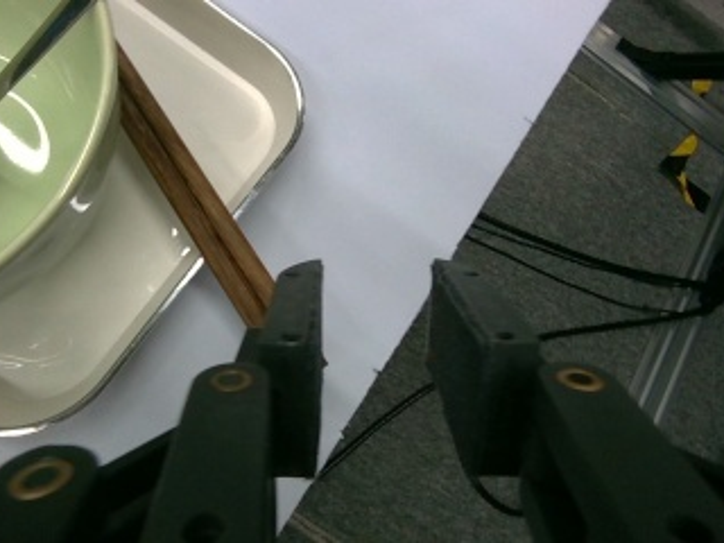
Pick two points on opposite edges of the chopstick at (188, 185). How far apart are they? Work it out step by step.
True size ≈ 1.5 cm
Edge pixels: (167, 200), (205, 175)
Apparent size = sqrt((205 - 167)^2 + (200 - 175)^2) = 45 px
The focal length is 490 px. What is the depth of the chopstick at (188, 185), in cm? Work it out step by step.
Distance = focal length * true size / apparent size = 490 * 1.5 / 45 = 16.3 cm
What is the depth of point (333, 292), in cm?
17.4
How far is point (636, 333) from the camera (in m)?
0.903
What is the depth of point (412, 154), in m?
0.192
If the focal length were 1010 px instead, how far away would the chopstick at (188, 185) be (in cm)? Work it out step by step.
Distance = focal length * true size / apparent size = 1010 * 1.5 / 45 = 33.7 cm
